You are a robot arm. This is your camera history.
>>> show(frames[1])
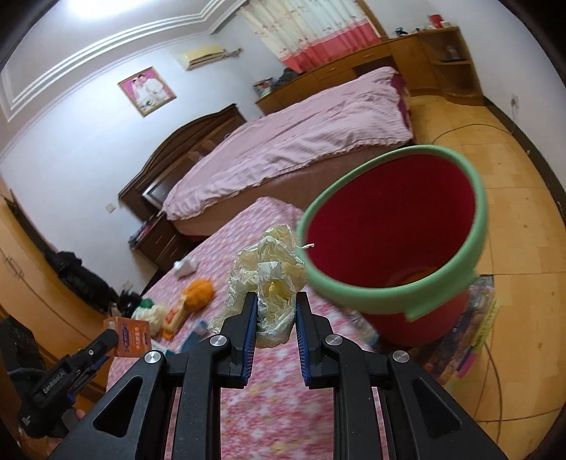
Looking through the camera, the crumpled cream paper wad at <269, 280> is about 0.1 m away.
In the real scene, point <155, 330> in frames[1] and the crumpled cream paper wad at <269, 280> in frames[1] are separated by 0.3 m, point to point.
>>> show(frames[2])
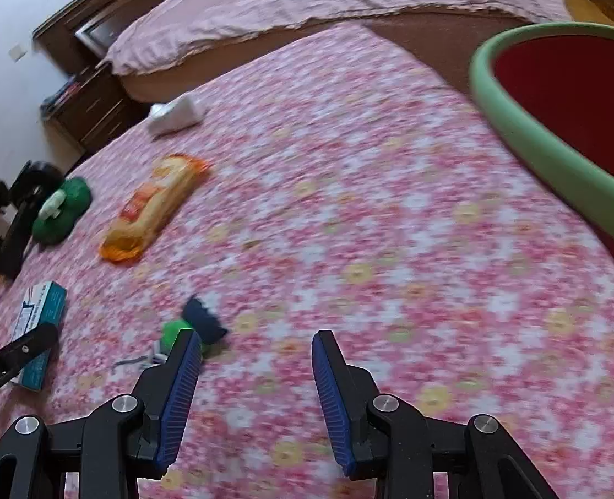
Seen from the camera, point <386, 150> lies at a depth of 0.2 m.
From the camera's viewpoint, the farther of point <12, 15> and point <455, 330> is point <12, 15>.
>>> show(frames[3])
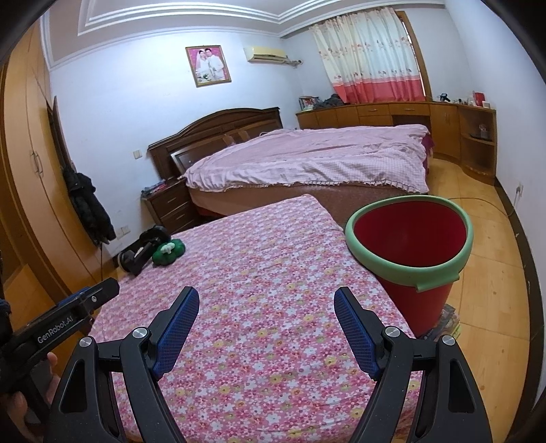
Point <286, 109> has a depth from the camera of 3.1 m.
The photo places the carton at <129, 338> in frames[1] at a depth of 0.2 m.
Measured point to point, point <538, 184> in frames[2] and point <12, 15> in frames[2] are 2.4 m apart.
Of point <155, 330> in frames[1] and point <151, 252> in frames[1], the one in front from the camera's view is point <155, 330> in frames[1].
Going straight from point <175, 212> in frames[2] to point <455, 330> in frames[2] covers 0.2 m.
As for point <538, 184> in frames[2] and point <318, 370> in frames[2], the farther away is point <538, 184> in frames[2].
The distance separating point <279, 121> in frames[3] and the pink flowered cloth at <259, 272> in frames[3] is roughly 3.2 m.
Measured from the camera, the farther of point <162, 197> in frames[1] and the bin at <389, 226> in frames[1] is point <162, 197> in frames[1].
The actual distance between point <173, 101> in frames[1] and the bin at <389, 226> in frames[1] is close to 2.9 m.
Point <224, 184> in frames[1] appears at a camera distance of 1.2 m.
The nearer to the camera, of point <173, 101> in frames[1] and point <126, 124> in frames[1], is point <126, 124> in frames[1].
